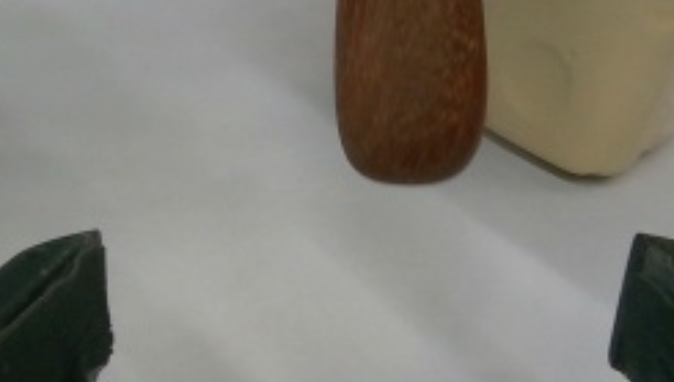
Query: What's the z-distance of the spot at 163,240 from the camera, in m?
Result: about 0.238 metres
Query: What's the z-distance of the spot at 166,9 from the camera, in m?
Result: about 0.387 metres
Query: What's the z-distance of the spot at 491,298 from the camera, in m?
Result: about 0.220 metres
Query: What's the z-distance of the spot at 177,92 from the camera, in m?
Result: about 0.318 metres
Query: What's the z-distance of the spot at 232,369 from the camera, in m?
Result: about 0.195 metres
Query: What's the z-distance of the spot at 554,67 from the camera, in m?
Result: about 0.242 metres
